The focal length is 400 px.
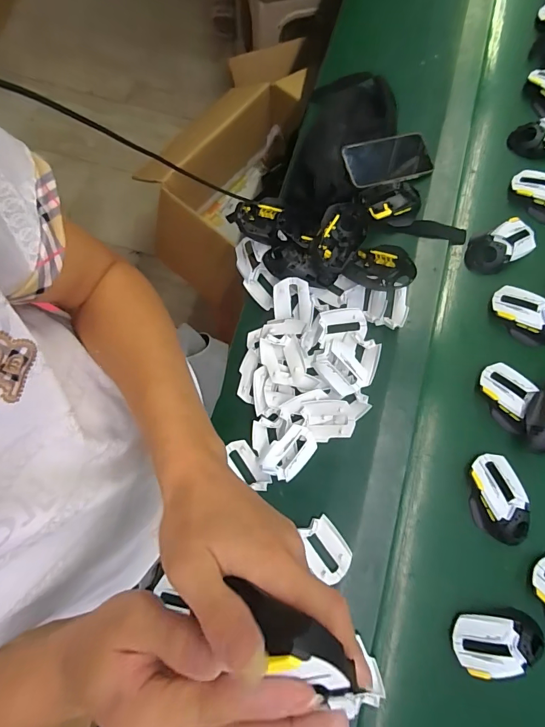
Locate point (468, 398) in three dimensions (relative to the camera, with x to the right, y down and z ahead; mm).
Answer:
(297, 50, 577)

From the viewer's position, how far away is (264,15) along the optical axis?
1094 mm

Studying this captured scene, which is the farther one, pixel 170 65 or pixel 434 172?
pixel 170 65

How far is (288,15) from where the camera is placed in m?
1.063

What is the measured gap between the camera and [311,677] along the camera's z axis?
0.203m

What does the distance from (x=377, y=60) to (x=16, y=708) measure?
101.0 cm

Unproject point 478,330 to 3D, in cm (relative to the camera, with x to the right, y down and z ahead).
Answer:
(32.8, -5.4, 59.4)

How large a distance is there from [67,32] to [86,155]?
1.375 feet

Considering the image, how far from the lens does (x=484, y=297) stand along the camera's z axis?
600 millimetres

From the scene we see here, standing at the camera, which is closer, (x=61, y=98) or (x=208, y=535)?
(x=208, y=535)

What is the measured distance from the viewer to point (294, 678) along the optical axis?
0.205m

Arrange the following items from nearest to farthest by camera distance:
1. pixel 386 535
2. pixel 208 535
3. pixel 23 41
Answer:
pixel 208 535 → pixel 386 535 → pixel 23 41

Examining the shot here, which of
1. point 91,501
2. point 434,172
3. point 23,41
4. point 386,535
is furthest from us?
point 23,41

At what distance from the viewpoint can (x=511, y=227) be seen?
0.585 meters

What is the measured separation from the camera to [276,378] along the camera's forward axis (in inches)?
22.95

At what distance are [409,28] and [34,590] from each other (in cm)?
102.7

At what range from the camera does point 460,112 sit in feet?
2.162

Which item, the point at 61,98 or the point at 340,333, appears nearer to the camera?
the point at 340,333

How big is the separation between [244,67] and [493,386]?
116.1 centimetres

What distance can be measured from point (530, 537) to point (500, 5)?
0.966 metres

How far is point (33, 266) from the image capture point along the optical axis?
268 millimetres

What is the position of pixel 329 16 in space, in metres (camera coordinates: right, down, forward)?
(0.170, -1.022, 1.055)

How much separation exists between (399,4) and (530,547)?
101.6cm
